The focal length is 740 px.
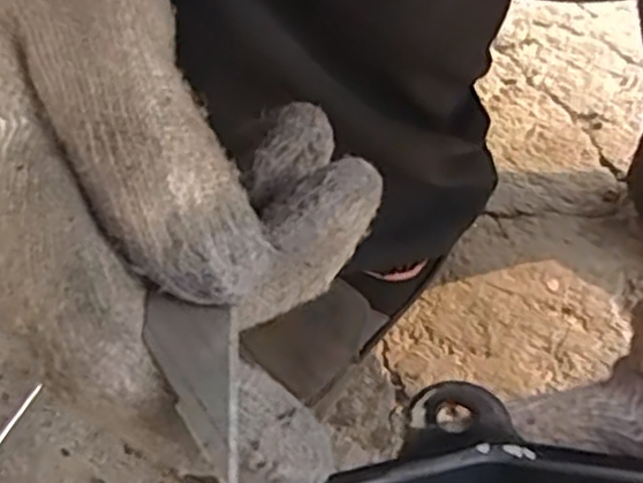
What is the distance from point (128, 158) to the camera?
0.454ft

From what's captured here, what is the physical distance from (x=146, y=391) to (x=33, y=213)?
41mm

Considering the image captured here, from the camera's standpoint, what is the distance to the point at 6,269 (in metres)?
0.130

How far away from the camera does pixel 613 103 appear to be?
0.687m

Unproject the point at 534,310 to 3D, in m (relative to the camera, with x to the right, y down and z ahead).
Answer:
(0.147, 0.051, 0.560)

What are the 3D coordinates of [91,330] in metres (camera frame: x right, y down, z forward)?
(-0.041, 0.016, 0.127)

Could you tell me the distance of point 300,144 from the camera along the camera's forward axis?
185 millimetres

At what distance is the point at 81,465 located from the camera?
44.8 cm

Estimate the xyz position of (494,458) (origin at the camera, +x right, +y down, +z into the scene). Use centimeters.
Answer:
(3.0, 3.9, 13.7)

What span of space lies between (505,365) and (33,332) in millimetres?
446

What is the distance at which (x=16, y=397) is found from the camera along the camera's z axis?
1.545 ft

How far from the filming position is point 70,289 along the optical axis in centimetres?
12.9

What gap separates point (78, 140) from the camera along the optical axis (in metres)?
0.139

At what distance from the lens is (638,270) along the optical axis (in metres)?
0.587
